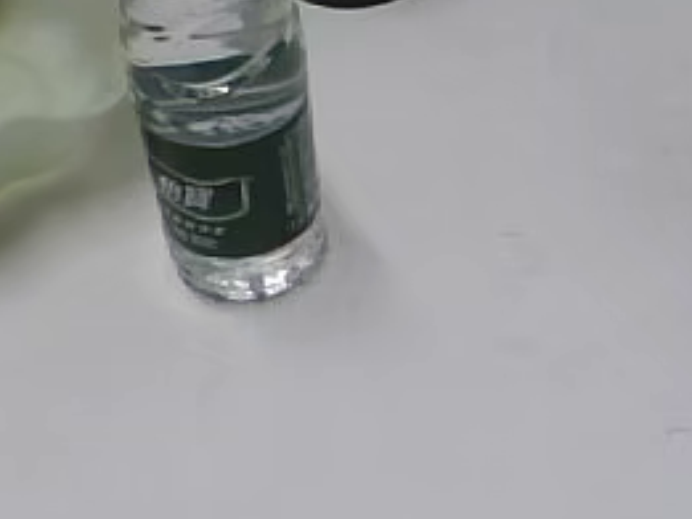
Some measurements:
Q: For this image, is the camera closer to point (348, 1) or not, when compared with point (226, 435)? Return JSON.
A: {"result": false}
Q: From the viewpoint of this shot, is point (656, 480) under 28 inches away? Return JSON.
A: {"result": true}
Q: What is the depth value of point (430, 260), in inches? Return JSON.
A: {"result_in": 19.4}
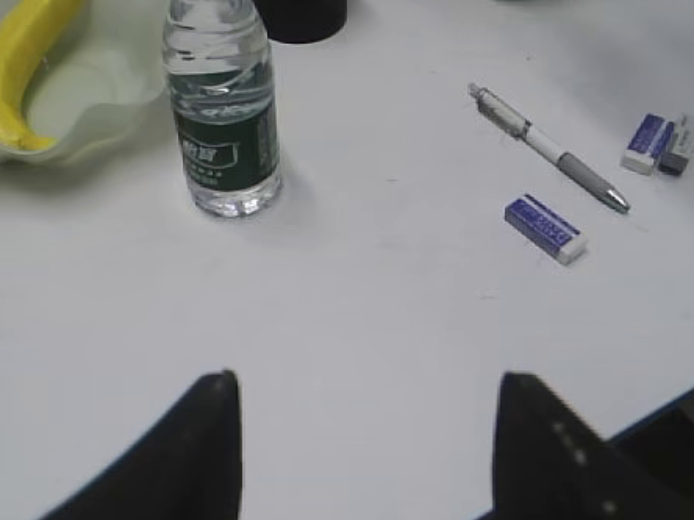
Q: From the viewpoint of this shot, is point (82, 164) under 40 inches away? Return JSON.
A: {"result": true}
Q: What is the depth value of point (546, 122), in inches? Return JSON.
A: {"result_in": 21.1}
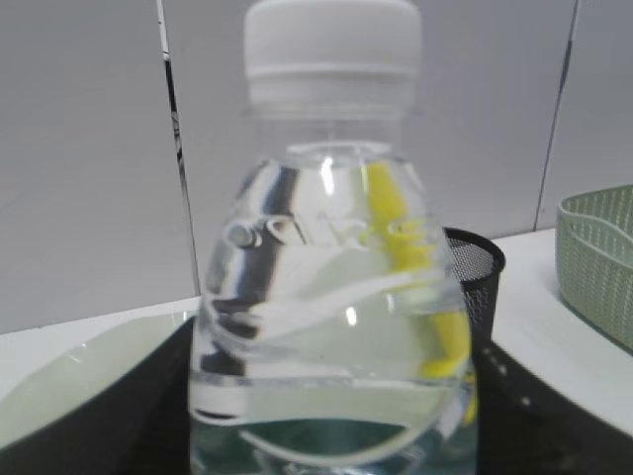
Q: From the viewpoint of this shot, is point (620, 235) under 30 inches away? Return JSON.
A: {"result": true}
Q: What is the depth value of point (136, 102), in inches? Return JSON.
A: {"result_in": 15.4}
